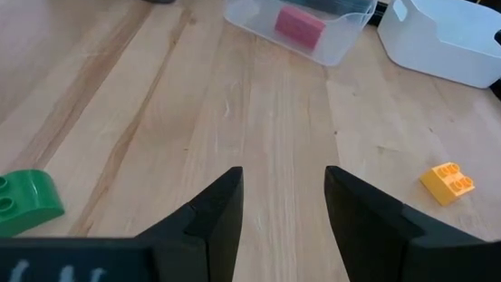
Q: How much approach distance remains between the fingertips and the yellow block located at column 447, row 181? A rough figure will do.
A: 5 inches
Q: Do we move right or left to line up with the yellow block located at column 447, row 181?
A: Right
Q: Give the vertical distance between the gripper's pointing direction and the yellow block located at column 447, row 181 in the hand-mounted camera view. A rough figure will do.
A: 3 inches down
